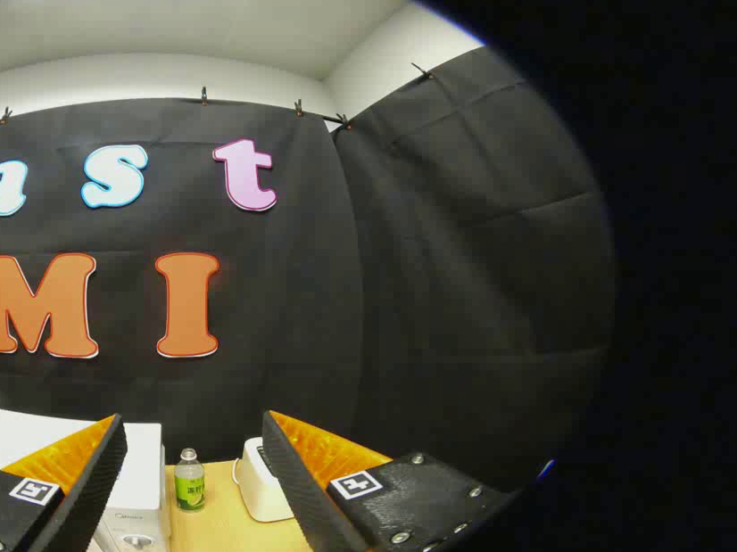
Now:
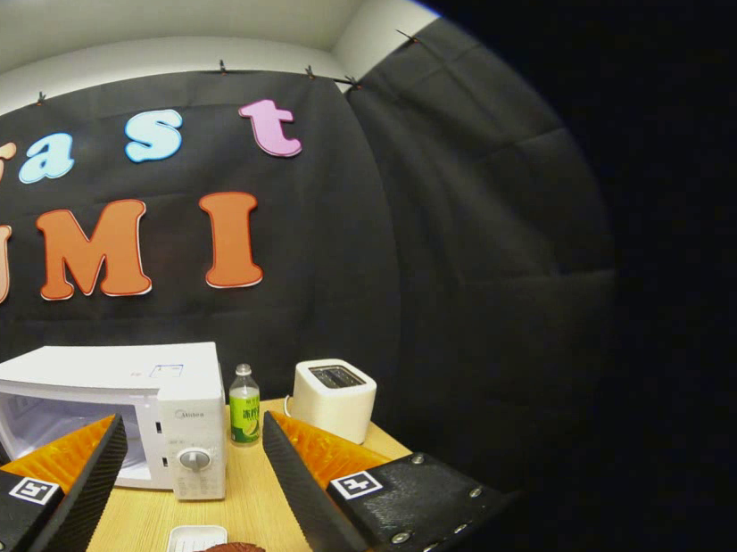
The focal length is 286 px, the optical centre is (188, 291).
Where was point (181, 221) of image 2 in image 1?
[135, 280]
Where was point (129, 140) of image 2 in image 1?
[87, 179]
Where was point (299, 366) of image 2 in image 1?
[247, 445]
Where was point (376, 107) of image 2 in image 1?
[366, 154]
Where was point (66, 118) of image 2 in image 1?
[25, 143]
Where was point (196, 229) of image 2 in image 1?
[150, 291]
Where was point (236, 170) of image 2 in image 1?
[200, 224]
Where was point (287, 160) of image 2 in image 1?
[258, 215]
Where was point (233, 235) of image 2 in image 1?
[189, 302]
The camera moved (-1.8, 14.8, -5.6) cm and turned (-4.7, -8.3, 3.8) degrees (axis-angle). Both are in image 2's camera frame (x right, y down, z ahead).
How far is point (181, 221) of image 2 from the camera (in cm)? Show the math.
In image 1: (135, 280)
Lens distortion: too large to triangulate
Estimated depth ≈ 82.3 cm
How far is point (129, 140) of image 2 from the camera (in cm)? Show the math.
In image 1: (87, 179)
Lens distortion: too large to triangulate
Estimated depth ≈ 82.8 cm
